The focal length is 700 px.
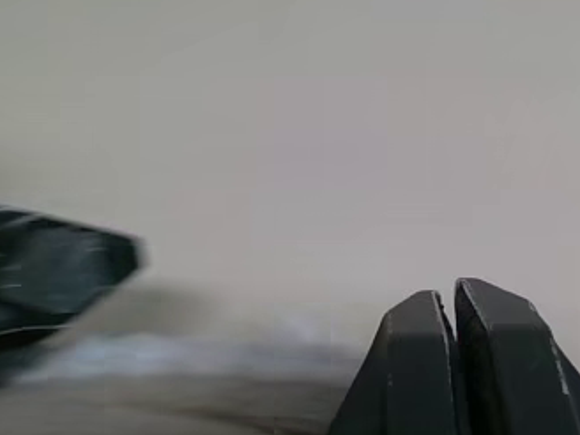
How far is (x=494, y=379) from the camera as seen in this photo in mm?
66

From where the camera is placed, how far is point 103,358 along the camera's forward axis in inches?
4.83

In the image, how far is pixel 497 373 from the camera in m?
0.066

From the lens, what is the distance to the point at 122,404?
11.1 centimetres

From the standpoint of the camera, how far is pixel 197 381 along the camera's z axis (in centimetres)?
11.3

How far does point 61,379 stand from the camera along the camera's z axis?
0.389ft

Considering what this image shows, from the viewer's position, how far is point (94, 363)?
121 millimetres

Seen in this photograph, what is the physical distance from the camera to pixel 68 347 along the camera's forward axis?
127 mm

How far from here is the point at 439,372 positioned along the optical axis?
7.0cm

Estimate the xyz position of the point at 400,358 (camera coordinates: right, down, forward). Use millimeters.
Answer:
(12, 15, 73)

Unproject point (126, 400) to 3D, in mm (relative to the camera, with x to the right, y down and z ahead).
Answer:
(-25, 29, 111)

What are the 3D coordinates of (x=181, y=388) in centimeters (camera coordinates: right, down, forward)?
(-1.7, 2.7, 11.2)
